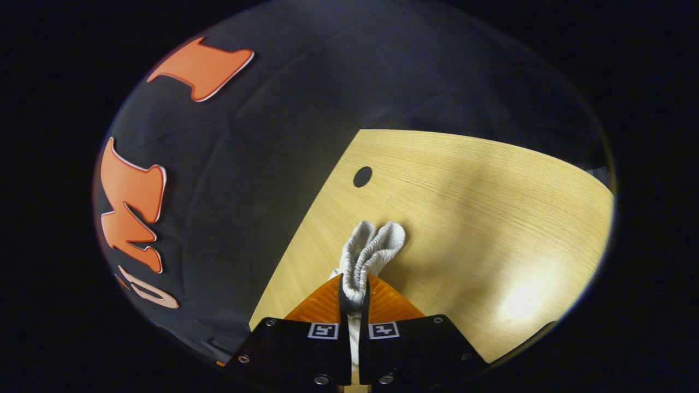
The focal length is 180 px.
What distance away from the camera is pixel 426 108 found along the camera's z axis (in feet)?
1.50

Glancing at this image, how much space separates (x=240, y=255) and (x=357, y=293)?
0.47m

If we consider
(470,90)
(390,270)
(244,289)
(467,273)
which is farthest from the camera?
(244,289)

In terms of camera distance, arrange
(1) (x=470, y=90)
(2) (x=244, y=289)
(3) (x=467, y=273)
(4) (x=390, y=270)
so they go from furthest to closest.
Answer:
1. (2) (x=244, y=289)
2. (1) (x=470, y=90)
3. (4) (x=390, y=270)
4. (3) (x=467, y=273)

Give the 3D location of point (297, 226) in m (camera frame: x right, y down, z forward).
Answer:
(-0.165, 0.091, 0.522)

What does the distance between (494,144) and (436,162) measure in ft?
0.38

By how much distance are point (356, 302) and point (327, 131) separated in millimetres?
455

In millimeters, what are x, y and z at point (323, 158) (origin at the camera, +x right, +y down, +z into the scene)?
(-77, -136, 480)

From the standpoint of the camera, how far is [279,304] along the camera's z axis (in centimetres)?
42.2

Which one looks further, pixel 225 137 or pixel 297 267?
pixel 297 267

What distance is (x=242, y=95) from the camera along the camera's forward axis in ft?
0.84

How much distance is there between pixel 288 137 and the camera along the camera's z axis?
378 mm

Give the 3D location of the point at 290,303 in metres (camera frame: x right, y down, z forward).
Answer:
(-0.164, 0.317, 0.382)

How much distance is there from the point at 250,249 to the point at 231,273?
0.13m

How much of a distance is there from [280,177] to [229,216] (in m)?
0.18

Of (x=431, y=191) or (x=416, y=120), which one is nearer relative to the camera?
(x=431, y=191)

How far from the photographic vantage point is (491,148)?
0.20 meters

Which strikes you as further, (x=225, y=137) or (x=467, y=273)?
(x=225, y=137)

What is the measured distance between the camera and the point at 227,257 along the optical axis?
1.292 feet

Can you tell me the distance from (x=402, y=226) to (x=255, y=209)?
0.36 m

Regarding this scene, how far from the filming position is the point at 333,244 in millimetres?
369

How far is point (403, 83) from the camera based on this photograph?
40.9 cm

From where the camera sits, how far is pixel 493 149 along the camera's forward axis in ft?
0.65
